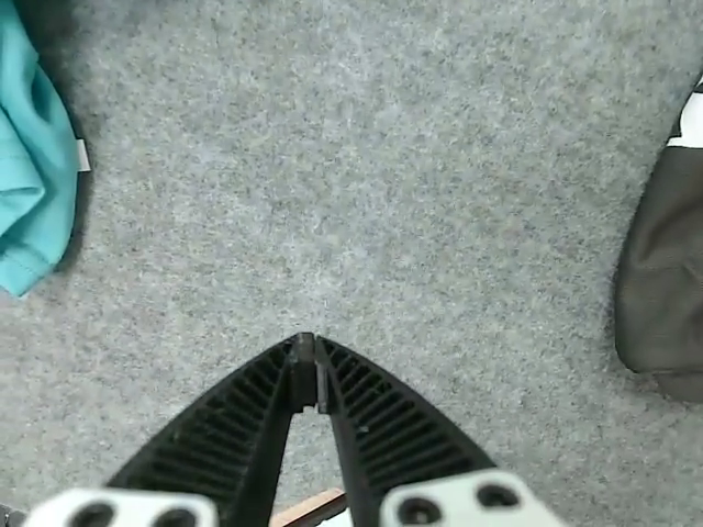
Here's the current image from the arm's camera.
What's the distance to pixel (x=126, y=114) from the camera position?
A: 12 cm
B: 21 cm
B
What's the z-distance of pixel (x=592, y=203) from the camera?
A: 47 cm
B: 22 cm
B
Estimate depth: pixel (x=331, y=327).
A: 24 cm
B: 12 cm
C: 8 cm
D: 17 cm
A
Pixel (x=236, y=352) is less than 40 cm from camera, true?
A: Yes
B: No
A
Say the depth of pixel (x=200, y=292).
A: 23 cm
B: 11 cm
A
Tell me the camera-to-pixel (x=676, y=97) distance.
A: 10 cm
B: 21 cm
B
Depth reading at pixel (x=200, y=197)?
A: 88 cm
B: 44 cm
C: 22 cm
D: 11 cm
C
